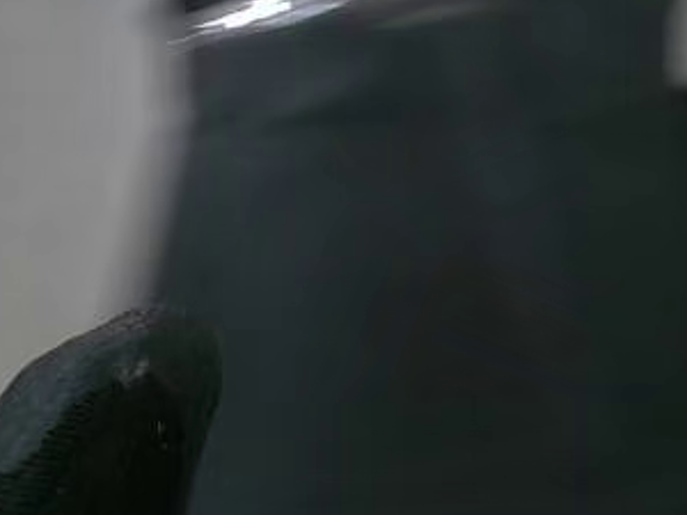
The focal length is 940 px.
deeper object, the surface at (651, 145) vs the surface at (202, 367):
The surface at (651, 145).
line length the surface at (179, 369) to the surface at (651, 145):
37.4cm.
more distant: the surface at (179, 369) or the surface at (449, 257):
The surface at (449, 257).
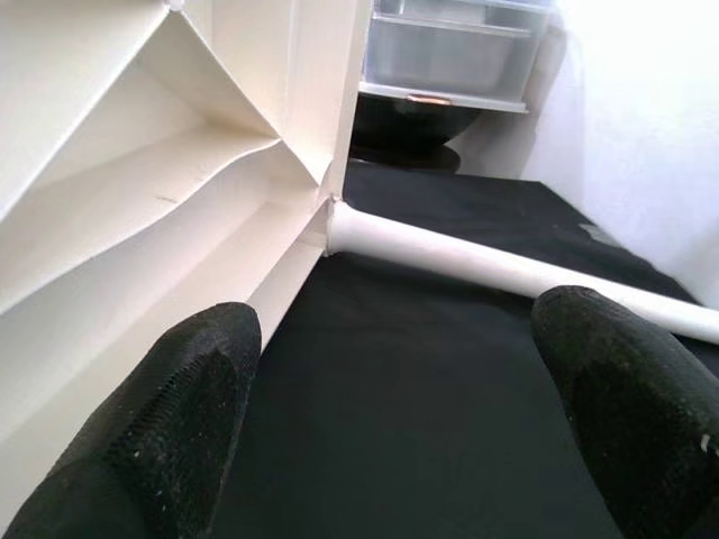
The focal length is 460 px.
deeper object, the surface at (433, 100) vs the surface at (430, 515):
The surface at (433, 100).
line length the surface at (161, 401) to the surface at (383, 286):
31.6cm.
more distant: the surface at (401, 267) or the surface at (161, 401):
The surface at (401, 267).
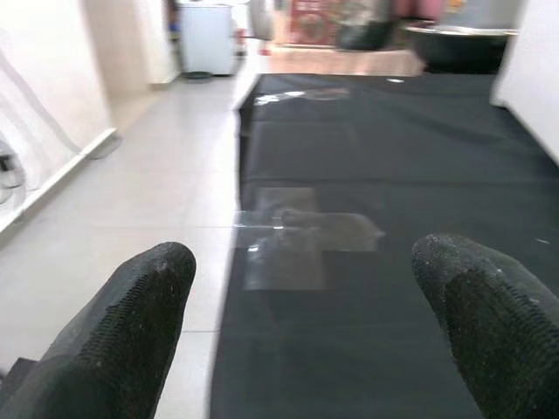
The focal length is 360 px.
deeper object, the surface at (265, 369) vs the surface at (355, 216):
The surface at (355, 216).
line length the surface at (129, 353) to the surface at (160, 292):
1.6cm.
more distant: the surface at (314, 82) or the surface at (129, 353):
The surface at (314, 82).
